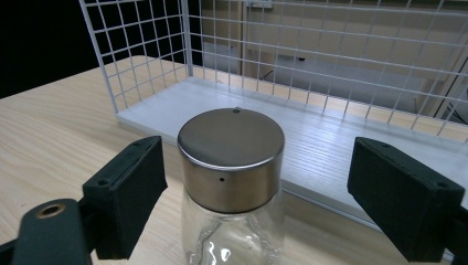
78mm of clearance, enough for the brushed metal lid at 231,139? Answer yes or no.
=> yes
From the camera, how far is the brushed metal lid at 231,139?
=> 11.0cm
